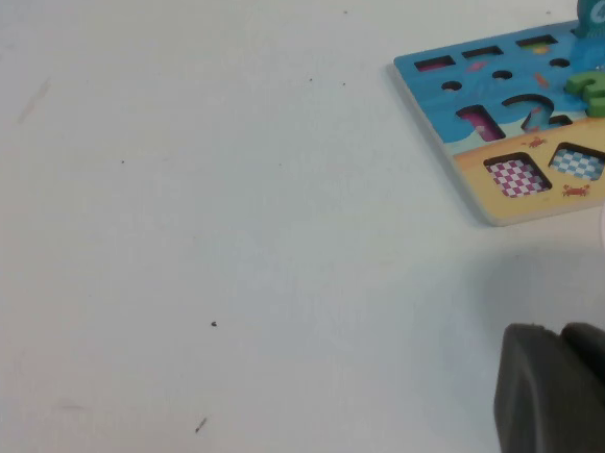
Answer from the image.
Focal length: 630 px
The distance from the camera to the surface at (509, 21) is 473 mm.
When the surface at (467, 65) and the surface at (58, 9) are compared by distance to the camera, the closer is the surface at (467, 65).
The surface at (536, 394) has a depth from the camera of 88 mm.
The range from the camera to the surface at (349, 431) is 236 mm.
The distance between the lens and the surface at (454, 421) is 234 mm.
